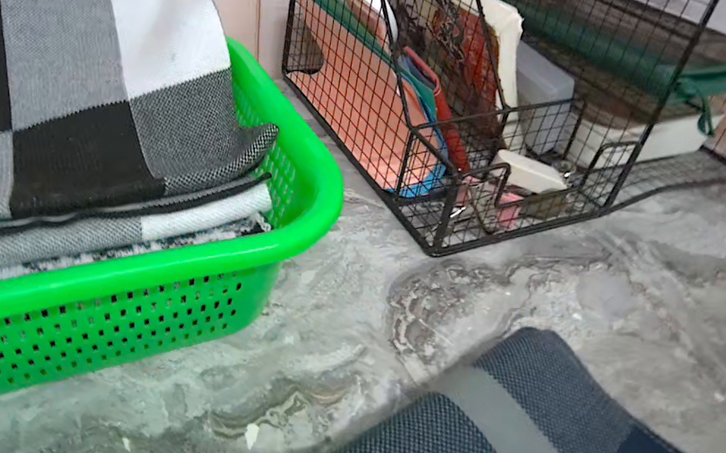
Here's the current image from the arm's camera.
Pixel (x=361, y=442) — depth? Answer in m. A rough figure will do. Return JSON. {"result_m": 0.25}
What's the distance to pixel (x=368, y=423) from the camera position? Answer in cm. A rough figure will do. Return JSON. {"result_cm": 29}
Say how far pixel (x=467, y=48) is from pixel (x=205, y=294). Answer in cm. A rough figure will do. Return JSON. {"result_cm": 31}
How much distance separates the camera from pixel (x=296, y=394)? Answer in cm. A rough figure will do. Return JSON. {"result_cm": 30}
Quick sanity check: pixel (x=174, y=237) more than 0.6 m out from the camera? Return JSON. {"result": false}
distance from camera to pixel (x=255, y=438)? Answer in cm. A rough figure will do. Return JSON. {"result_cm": 27}
